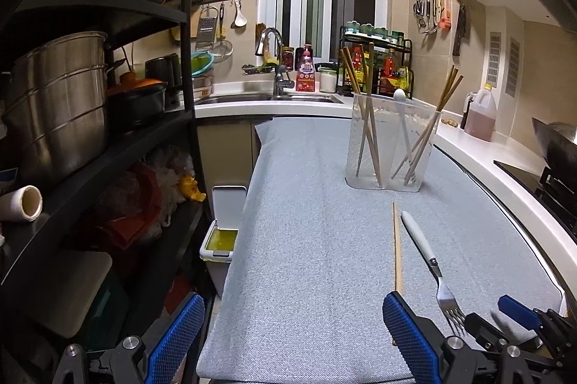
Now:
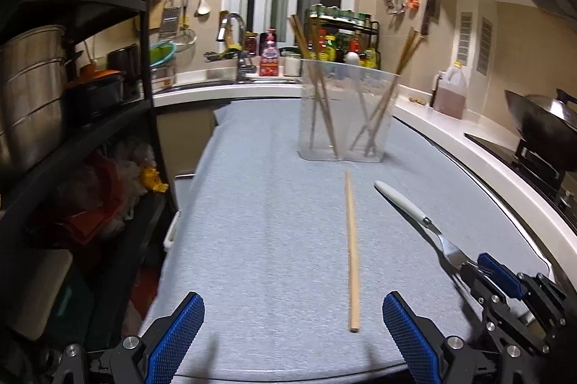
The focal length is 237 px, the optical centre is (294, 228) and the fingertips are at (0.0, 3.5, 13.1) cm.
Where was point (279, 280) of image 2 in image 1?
[339, 302]
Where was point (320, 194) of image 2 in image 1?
[368, 223]
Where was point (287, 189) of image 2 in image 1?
[339, 217]
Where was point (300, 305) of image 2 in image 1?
[356, 323]
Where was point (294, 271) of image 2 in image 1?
[350, 294]
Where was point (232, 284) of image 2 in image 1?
[299, 305]
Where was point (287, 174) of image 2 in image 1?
[337, 202]
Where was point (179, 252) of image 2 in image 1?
[246, 273]
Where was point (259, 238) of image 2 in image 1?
[320, 264]
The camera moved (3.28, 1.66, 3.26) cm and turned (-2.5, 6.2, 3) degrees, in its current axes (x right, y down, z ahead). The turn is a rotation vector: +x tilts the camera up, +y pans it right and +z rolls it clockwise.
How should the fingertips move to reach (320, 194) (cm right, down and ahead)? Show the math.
Same point in image 1: (368, 223)
Lens distortion: too large to triangulate
Depth by eye ≈ 27.8 cm
Right of the camera = (x − centre x) × depth ÷ focal length = (320 − 294) × 27.8 ÷ 237 = 3.0 cm
Down from the camera = (y − centre y) × depth ÷ focal length = (194 − 228) × 27.8 ÷ 237 = -4.0 cm
From the fingertips = (right, down, depth) − fingertips = (3.0, -4.0, 27.8) − (0.0, 3.5, 13.1) = (3.0, -7.5, 14.7) cm
Between the fingers? no
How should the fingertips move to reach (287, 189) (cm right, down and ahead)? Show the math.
Same point in image 1: (339, 217)
Lens distortion: small
Corrected for the turn = (339, 217) rotated by (2.5, -6.2, -3) degrees = (312, 205)
Parallax in x = 312 − 287 = 25 px
Pixels from centre = 312 − 294 = 18 px
Depth = (focal length × move right − pixels from centre × move ahead) ÷ parallax = (237 × 3.28 − 18 × 3.26) ÷ 25 = (777.36 − 58.68) ÷ 25 = 718.68 ÷ 25 = 28.7 cm
Right of the camera = (x − centre x) × depth ÷ focal length = (287 − 294) × 28.7 ÷ 237 = -0.8 cm
Down from the camera = (y − centre y) × depth ÷ focal length = (189 − 228) × 28.7 ÷ 237 = -4.7 cm
From the fingertips = (right, down, depth) − fingertips = (-0.8, -4.7, 28.7) − (0.0, 3.5, 13.1) = (-0.8, -8.2, 15.6) cm
Between the fingers? no
